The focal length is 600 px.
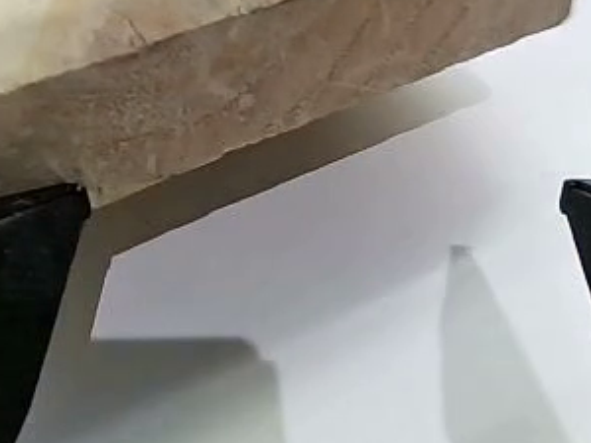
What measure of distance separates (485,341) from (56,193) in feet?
0.276

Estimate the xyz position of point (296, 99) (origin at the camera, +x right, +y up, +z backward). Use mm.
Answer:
(0, 22, -106)

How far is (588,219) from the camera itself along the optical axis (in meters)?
0.092

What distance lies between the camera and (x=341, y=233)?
13.4cm

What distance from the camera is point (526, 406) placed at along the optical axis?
0.373ft

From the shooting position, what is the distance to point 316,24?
9.8cm

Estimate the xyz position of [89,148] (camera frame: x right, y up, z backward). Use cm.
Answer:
(-3.3, 1.2, -9.5)

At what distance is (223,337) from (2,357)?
51 millimetres

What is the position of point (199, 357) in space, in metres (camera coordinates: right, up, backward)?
(-0.019, -0.027, -0.122)

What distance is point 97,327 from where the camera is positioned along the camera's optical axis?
0.127m

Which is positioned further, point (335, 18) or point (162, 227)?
point (162, 227)

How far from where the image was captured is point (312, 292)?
0.417 ft

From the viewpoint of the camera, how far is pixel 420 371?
11.8 cm

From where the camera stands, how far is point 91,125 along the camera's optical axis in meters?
0.092

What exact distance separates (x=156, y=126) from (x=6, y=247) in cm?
3.1

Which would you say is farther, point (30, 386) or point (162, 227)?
point (162, 227)

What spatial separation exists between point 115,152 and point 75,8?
2.3 cm

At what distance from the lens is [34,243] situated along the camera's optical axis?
0.081 meters

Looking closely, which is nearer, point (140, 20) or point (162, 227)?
point (140, 20)

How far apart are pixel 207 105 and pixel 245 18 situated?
1.6 cm
